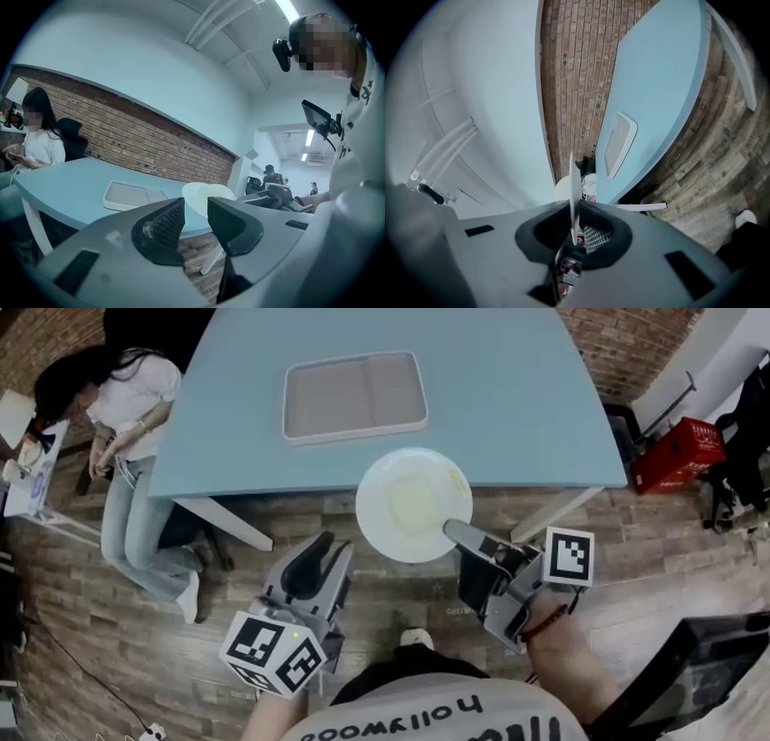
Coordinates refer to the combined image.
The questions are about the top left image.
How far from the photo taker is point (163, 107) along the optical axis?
0.868 meters

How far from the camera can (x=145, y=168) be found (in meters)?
0.920

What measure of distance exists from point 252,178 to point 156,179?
1859 millimetres

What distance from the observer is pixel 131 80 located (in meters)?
0.654

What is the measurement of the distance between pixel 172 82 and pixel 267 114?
194.6cm

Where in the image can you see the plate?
(204, 198)

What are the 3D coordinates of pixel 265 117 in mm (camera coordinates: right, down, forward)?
(1529, -778, 1564)

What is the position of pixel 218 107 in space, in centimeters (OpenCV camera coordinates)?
(39.1, -73.6, 131.2)

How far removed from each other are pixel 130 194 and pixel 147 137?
0.688 m

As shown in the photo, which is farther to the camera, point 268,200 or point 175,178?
point 175,178

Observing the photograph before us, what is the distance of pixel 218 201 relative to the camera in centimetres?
8.2

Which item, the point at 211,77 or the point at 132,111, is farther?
the point at 211,77

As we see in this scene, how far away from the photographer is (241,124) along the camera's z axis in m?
1.656

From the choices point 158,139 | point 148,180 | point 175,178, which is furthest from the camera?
point 175,178

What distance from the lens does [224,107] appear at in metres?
1.390

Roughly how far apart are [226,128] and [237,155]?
1.903 ft

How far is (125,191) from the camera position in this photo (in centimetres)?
37.0

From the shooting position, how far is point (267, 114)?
155.3cm
